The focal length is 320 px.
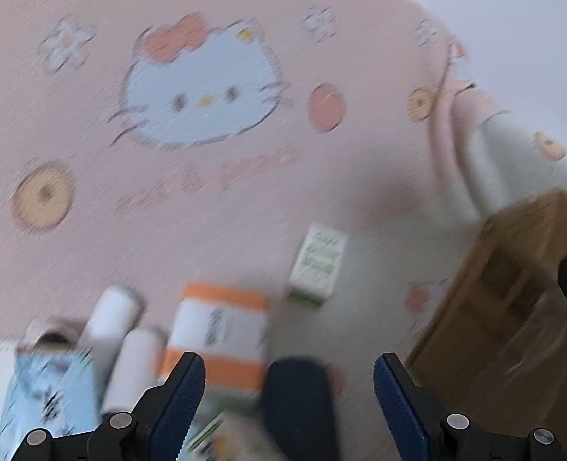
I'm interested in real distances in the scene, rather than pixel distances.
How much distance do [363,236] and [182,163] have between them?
10.61 inches

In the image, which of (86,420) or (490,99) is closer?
(86,420)

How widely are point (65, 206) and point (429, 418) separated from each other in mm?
323

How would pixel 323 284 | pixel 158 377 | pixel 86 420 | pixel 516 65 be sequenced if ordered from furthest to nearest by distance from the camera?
pixel 516 65 → pixel 323 284 → pixel 158 377 → pixel 86 420

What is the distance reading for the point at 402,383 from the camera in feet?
0.282

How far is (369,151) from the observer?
0.459 meters

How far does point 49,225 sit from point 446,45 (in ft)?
2.289

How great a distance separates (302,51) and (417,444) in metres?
0.423

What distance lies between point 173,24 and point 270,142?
18.6 cm

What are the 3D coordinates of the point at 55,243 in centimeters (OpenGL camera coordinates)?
(-22.7, -0.4, -25.6)

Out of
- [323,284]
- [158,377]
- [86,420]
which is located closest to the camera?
[86,420]

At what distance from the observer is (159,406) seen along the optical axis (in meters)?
0.077

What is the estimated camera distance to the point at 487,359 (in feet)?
0.652

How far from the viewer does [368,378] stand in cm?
28.9

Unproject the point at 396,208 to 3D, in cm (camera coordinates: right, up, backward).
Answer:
(18.4, 4.0, -49.6)

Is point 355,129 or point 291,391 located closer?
point 291,391

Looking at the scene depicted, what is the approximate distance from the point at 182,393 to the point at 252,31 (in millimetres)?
377

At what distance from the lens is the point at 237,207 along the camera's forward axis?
36.5 centimetres

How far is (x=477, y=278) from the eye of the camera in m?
0.196

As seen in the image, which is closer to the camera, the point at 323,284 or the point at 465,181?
the point at 323,284

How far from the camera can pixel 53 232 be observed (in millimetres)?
252

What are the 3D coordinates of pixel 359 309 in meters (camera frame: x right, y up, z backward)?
(0.090, -0.092, -0.360)

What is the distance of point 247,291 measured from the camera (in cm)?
30.3
